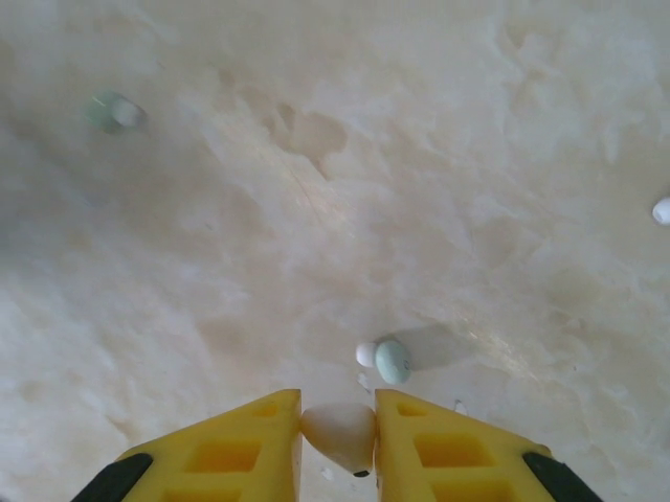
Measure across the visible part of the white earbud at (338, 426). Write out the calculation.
Actual size ≈ 1.2 cm
Opposite edges: (338, 403), (338, 463)
Size in the image = 463 − 403 = 60 px
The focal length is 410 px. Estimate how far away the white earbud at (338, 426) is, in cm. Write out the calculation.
Depth = focal length × actual size ÷ size in the image = 410 × 1.2 ÷ 60 = 8.2 cm
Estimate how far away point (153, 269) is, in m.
0.222
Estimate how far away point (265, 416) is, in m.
0.077
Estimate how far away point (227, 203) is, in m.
0.215
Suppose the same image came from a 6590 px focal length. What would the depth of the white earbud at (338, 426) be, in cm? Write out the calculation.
Depth = focal length × actual size ÷ size in the image = 6590 × 1.2 ÷ 60 = 131.8 cm
